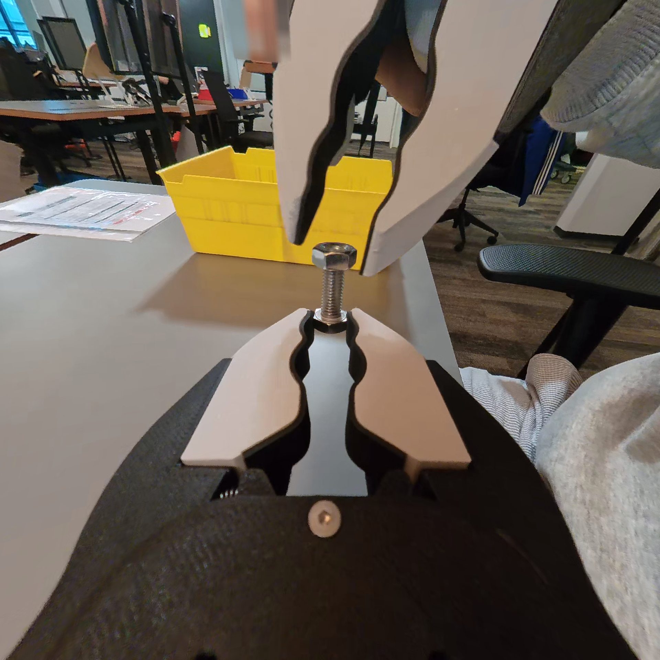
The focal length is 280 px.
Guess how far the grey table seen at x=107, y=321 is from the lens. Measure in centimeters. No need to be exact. It's 28 centimeters away.
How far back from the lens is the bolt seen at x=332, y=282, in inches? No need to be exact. 5 inches or so.
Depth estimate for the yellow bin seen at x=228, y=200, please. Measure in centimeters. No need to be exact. Roughly 33 centimeters.
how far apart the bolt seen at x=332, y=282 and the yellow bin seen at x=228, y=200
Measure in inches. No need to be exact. It's about 11 inches.
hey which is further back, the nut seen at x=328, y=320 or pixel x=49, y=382 I think pixel x=49, y=382.
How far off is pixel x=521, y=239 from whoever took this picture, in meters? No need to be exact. Estimated at 2.40 meters.
